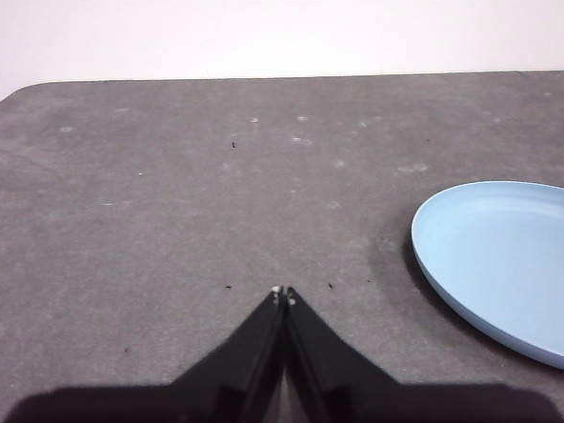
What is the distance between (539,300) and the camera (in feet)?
0.968

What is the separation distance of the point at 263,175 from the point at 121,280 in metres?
0.191

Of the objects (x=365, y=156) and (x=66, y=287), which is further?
(x=365, y=156)

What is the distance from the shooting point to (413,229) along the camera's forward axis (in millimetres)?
326

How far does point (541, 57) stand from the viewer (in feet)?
2.607

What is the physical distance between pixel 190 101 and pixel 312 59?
9.39 inches

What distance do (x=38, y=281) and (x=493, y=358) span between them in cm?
30.9

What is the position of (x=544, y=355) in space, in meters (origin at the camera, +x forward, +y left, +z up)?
(0.235, -0.143, -0.079)

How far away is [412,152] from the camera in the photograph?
50.5 centimetres

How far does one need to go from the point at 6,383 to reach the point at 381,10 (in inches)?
28.43

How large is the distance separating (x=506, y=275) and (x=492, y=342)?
0.219 ft

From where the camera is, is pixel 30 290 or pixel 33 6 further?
pixel 33 6

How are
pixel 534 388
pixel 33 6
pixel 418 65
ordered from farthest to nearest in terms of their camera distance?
pixel 418 65
pixel 33 6
pixel 534 388

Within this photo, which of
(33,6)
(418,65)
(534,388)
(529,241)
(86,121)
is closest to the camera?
(534,388)

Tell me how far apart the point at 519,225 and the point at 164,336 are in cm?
29.8

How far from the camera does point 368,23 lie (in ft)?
2.409

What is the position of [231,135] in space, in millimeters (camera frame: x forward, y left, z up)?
(543, 64, 95)

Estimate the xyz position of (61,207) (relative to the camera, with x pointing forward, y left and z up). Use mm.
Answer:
(400, 202, 4)

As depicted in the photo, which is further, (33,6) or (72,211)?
(33,6)

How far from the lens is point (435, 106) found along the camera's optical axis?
25.00 inches

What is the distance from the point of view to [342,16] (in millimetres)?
725

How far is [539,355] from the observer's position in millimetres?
238

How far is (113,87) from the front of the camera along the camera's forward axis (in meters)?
0.708
